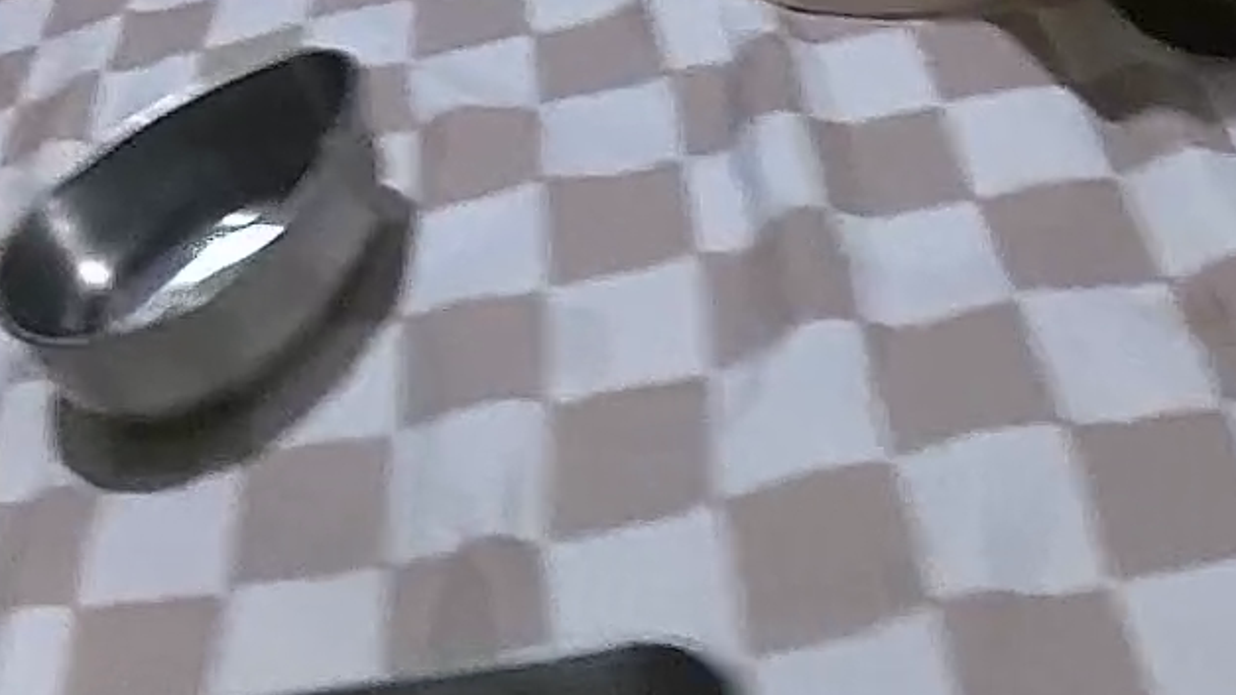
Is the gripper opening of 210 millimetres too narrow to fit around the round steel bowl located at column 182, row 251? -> no
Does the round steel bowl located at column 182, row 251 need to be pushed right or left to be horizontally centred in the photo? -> right
